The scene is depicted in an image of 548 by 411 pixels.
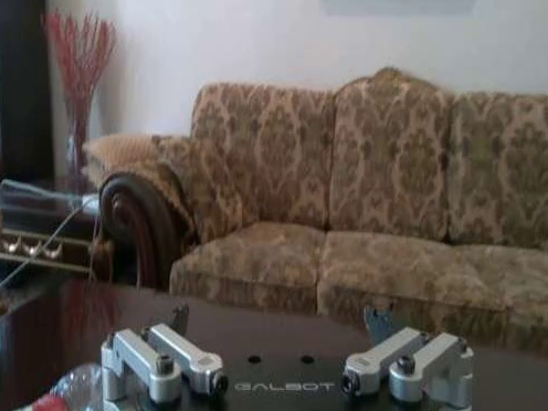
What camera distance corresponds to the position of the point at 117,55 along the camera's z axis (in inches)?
91.72

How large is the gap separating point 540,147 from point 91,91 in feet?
8.06

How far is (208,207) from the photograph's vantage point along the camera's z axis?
149.2 centimetres

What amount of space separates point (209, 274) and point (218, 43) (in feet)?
4.31

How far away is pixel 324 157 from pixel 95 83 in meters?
1.52

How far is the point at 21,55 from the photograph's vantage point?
218.4 centimetres

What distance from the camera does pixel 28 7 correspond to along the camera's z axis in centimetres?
220.8

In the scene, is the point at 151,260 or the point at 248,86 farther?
the point at 248,86

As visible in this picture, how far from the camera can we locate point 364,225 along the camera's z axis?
1786mm

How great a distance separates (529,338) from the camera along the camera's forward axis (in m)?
1.12

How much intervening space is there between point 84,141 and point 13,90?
1.620ft

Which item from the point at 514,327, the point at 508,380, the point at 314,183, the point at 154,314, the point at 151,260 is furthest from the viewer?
the point at 314,183

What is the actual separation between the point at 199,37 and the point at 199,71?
158 millimetres

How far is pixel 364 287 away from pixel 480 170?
878 millimetres

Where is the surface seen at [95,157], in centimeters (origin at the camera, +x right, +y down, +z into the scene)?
(-95.2, -19.2, 185.3)

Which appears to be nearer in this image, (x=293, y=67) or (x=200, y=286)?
(x=200, y=286)

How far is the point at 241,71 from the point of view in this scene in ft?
7.23

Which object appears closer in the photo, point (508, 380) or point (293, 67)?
point (508, 380)

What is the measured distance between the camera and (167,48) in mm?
2265

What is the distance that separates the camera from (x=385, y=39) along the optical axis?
205.3 centimetres

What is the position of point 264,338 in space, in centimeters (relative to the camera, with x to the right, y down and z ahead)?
(-2.1, 20.5, 74.1)

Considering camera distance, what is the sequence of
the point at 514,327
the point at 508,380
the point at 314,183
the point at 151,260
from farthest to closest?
the point at 314,183 > the point at 151,260 > the point at 514,327 > the point at 508,380

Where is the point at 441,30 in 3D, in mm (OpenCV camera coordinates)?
(914, -721, 1998)
